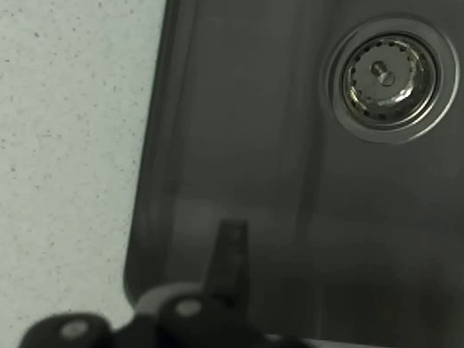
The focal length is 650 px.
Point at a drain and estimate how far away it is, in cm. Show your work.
Location: (393, 66)
Edges: (355, 133), (428, 25)
Apparent span = √((428 - 355)² + (133 - 25)²) = 130 px
Physical span ≈ 11.0 cm
Distance = focal length · physical span / apparent span = 650 · 11.0 / 130 = 55.0 cm
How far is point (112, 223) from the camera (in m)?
0.414
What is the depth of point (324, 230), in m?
0.597
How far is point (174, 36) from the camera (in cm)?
48.2
